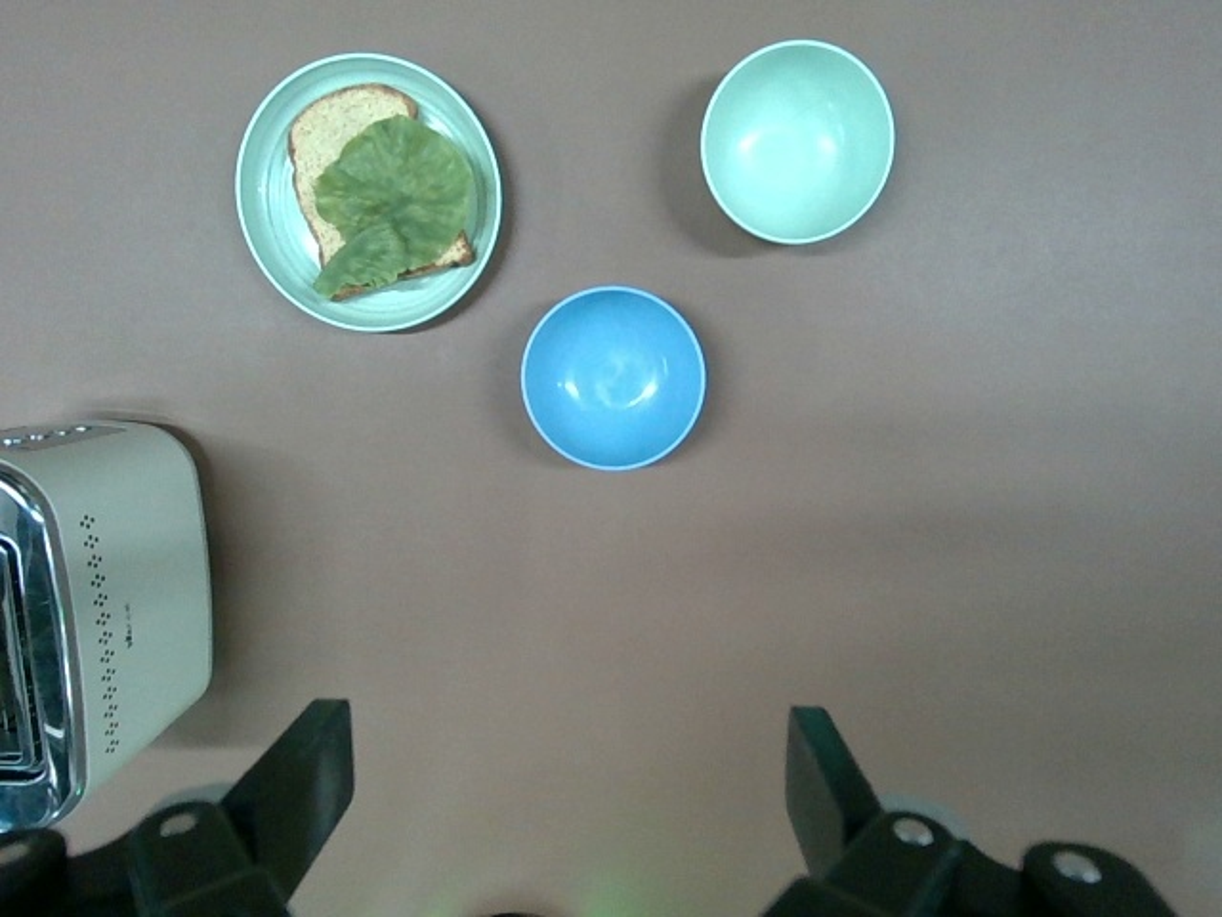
> the bowl located at 799,125 how wide
Roughly is fine.
13 centimetres or so.
> what is distance of the bowl located at 799,125 to the camera
Roughly is fine.
Estimated at 55 centimetres.
> Give me the depth of the toaster. Roughly is fine.
The camera is 49 centimetres from the toaster.
